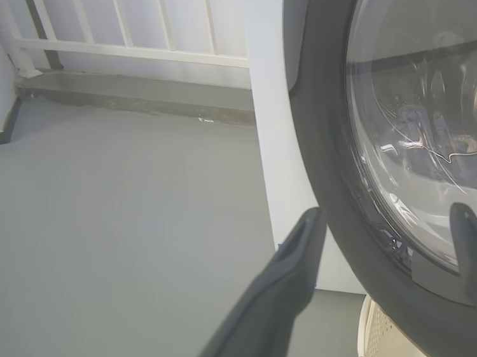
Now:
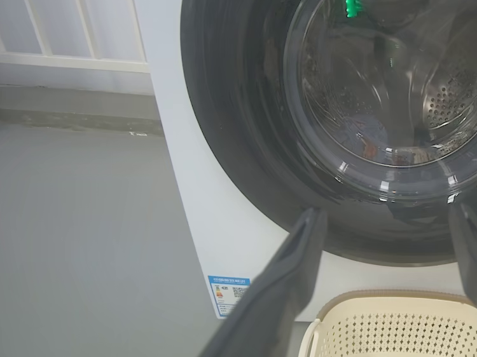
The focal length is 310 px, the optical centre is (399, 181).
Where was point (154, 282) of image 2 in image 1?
[225, 249]
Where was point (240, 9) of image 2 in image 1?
[330, 5]
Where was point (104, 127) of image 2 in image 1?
[176, 113]
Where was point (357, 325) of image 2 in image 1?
hidden
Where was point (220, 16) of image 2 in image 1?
[314, 11]
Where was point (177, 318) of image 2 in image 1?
[246, 281]
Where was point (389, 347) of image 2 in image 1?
hidden
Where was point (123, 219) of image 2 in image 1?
[195, 194]
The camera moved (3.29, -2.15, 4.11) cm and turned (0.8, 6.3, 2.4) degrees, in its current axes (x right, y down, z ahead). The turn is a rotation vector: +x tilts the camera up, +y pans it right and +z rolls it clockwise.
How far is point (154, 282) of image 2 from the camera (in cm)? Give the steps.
In image 1: (225, 249)
Lens distortion: too large to triangulate
Depth ≈ 63.3 cm
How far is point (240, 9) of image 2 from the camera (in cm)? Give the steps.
In image 1: (330, 5)
Lens distortion: too large to triangulate
Depth ≈ 29.9 cm
